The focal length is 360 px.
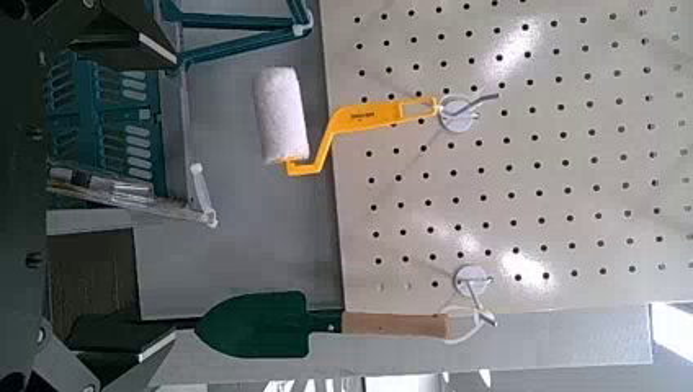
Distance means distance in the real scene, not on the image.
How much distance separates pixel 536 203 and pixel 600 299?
12.1 cm

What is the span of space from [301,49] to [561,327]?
0.437 meters

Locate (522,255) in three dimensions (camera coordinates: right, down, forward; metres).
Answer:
(0.183, 0.061, 0.371)

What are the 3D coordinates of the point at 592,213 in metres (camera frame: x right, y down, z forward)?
(0.254, 0.015, 0.364)

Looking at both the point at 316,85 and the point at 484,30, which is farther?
the point at 316,85

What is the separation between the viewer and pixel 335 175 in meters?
0.383

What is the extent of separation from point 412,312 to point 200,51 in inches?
12.75

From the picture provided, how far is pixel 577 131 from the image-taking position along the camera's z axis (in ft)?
1.192

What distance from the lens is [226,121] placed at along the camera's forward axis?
42.2 centimetres

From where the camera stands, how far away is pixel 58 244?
388 mm

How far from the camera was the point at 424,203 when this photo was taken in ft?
1.237

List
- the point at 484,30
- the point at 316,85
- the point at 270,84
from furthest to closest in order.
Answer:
the point at 316,85
the point at 484,30
the point at 270,84

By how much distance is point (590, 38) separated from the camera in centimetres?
36.0

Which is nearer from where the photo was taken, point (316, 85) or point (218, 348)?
point (218, 348)

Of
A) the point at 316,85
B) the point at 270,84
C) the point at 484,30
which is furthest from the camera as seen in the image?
the point at 316,85

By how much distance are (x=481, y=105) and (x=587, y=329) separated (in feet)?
0.916

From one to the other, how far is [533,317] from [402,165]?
9.04 inches

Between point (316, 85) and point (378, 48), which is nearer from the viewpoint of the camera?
point (378, 48)

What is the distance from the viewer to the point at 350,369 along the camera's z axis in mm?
414

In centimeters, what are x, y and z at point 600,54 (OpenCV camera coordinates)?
(25.9, -14.8, 36.0)

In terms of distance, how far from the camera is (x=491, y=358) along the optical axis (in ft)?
1.322

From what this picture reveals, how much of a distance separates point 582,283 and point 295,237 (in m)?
0.316

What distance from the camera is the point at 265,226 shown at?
0.422 metres
